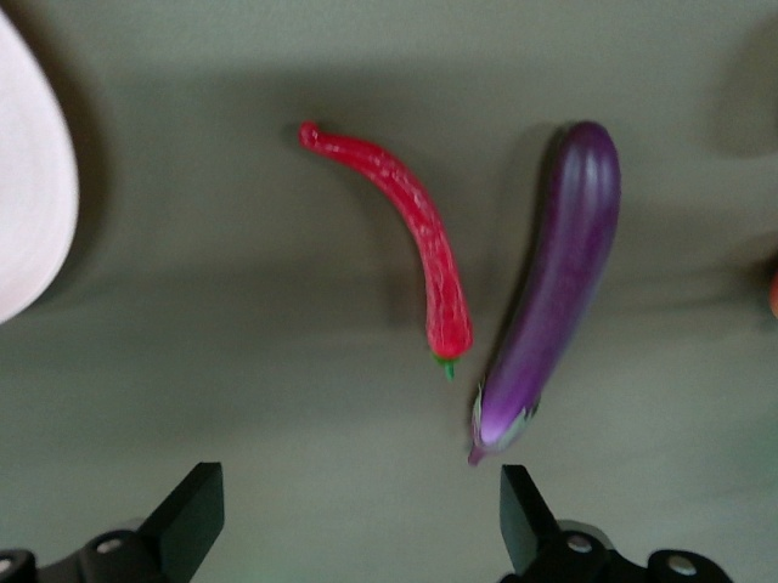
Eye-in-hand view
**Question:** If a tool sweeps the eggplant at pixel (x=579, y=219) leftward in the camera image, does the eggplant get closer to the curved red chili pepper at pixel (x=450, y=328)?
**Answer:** yes

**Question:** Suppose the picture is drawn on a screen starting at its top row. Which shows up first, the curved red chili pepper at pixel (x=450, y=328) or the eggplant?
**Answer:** the eggplant

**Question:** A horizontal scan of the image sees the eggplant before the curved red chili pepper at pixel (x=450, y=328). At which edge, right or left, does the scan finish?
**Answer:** left

